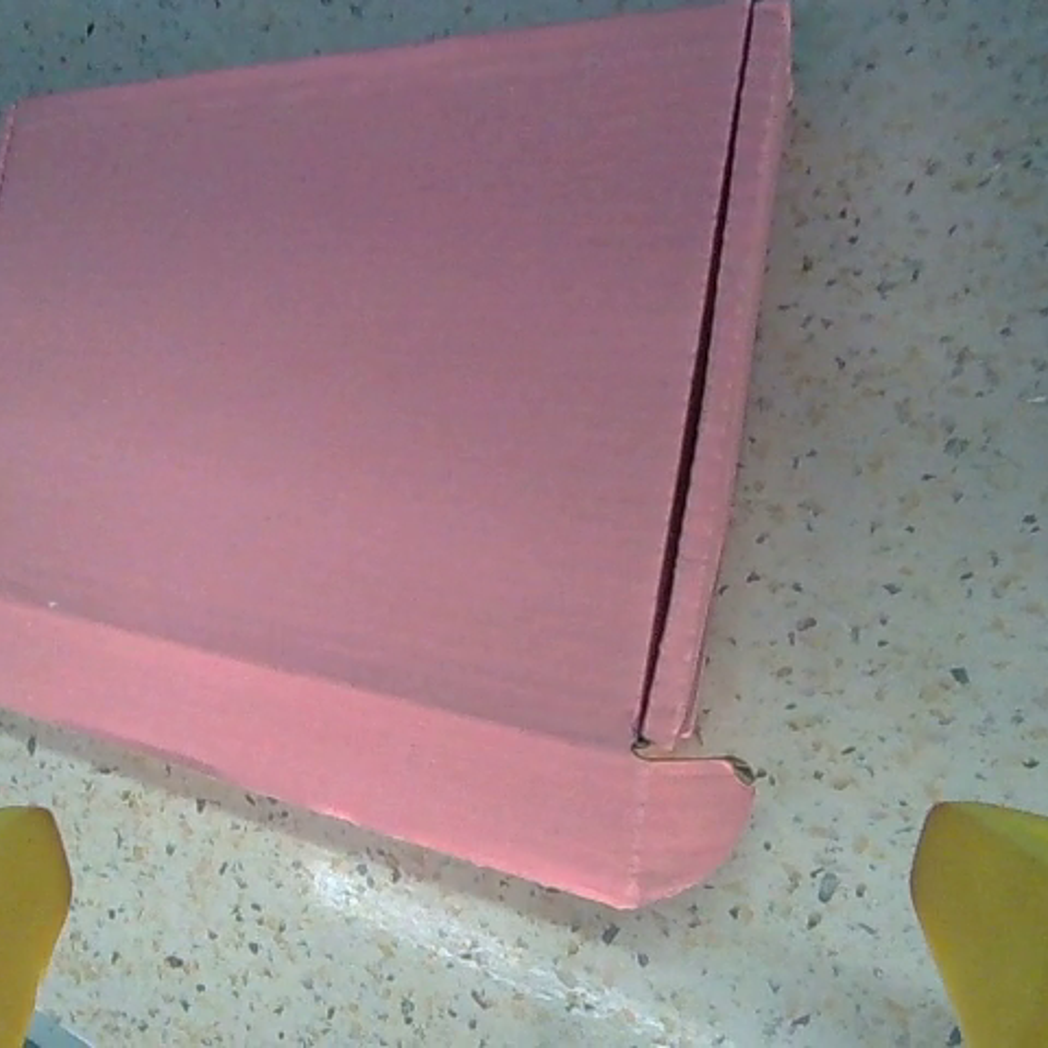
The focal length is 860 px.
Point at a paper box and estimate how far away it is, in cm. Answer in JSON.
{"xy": [337, 453], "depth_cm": 17.0}
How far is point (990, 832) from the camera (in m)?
0.081
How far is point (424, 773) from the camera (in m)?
0.154
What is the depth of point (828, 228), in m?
0.164
